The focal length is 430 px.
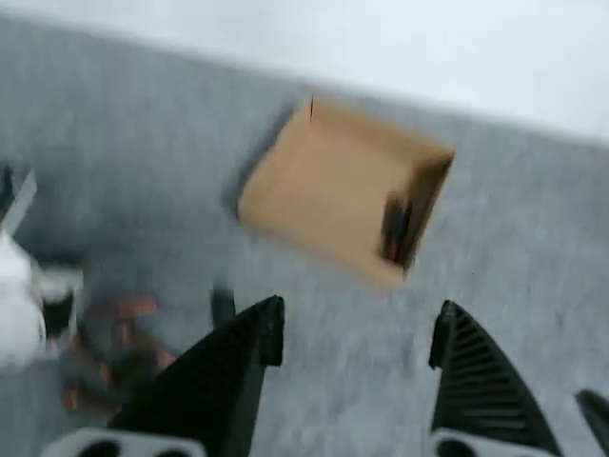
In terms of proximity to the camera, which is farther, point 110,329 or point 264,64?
point 264,64

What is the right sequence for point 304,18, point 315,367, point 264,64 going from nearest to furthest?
point 315,367 < point 304,18 < point 264,64

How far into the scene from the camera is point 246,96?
48.0 centimetres

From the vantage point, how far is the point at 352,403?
1.096ft

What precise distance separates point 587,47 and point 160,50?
1.463 feet

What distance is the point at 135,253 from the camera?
38.4 centimetres

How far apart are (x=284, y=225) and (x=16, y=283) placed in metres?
0.19

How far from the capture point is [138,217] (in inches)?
15.81

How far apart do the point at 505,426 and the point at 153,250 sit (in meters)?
0.36

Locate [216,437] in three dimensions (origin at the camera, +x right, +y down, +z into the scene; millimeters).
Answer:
(-18, 38, 78)

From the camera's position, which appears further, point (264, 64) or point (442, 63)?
point (264, 64)

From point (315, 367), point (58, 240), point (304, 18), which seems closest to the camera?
point (315, 367)

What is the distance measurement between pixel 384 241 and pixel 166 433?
0.34 metres

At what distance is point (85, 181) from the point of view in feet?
1.37

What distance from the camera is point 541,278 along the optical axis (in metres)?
0.39

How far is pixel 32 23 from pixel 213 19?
24.2 cm

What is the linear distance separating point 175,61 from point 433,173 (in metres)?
0.32

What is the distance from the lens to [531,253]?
0.41 meters

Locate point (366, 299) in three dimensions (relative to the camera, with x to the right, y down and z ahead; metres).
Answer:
(0.046, 0.062, 0.375)

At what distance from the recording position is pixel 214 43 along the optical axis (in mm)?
497

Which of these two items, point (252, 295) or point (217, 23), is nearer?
point (252, 295)

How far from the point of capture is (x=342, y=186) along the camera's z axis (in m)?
0.43

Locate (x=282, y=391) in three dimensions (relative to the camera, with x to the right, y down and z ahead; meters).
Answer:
(-0.025, 0.127, 0.336)
